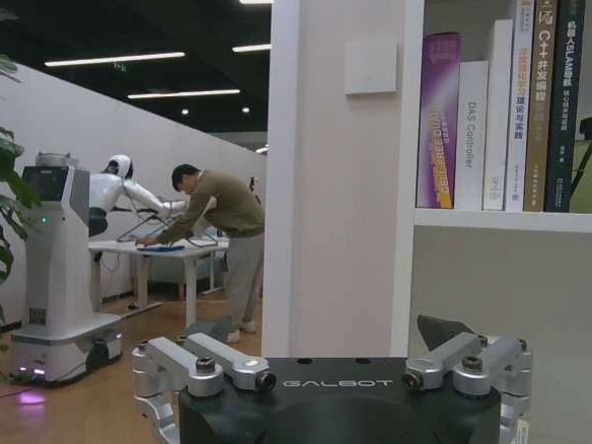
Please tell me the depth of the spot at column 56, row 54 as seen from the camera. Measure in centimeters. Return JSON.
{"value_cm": 669.4}
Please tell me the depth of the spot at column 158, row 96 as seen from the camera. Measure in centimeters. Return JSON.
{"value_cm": 670.3}
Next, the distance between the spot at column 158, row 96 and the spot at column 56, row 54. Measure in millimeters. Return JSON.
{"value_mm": 1820}
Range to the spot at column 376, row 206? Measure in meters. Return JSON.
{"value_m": 0.675}
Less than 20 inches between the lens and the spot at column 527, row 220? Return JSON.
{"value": true}
